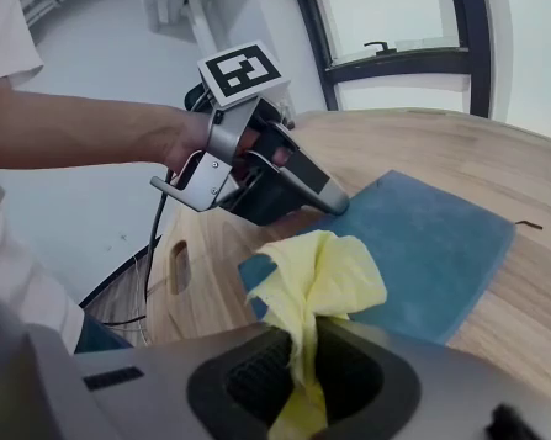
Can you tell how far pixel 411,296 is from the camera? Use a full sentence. Pixel 411,296 has a depth from the camera of 9 cm.
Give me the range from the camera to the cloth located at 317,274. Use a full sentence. From the lens, the cloth located at 317,274 is about 11 cm away.
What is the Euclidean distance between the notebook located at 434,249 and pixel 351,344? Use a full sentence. From the notebook located at 434,249 to pixel 351,344 it is 10 cm.
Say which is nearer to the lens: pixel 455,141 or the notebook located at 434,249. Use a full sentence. Between the notebook located at 434,249 and pixel 455,141, the nearer to the camera turns out to be the notebook located at 434,249.
